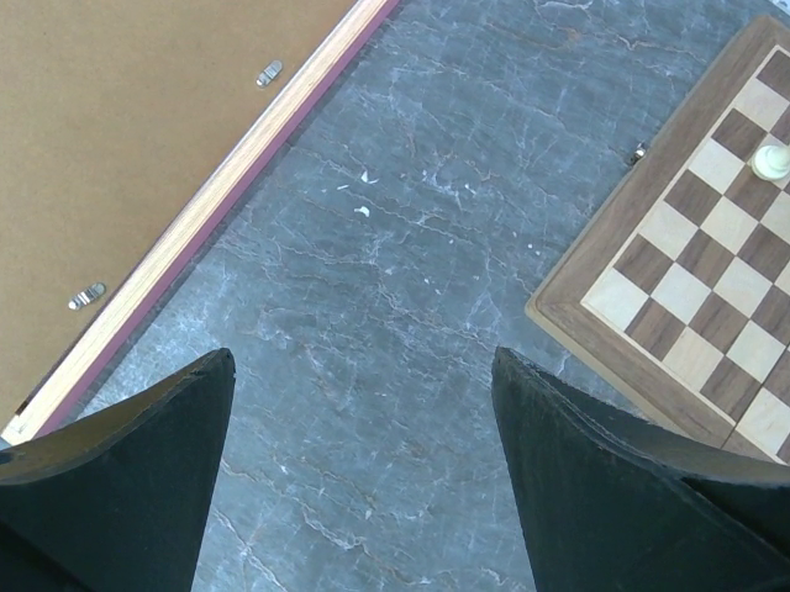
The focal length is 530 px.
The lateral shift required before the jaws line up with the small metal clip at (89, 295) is 17.1 centimetres to the left.
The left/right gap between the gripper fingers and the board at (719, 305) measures 23.0 centimetres to the right.
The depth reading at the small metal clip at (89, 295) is 33.2 centimetres.
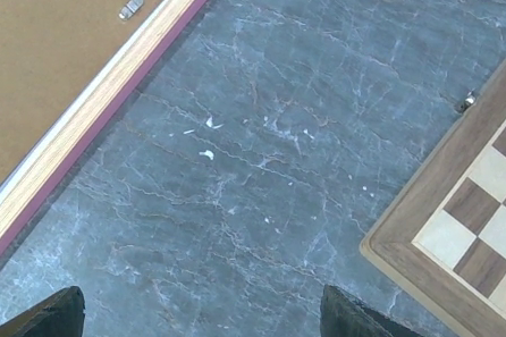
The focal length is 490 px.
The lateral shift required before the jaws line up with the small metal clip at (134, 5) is 5.1 centimetres to the left.
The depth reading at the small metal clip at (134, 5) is 36.2 centimetres.
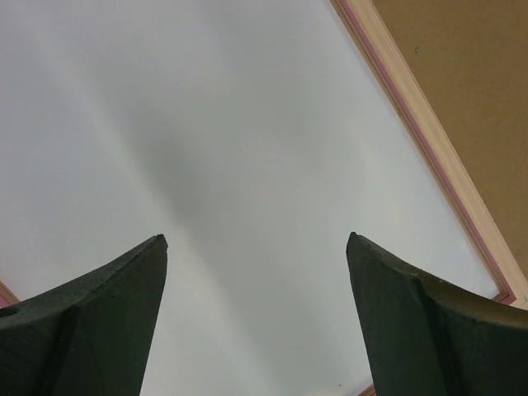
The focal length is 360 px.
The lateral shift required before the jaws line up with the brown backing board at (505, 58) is 18.9 centimetres to the right.
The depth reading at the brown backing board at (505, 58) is 27.1 centimetres.
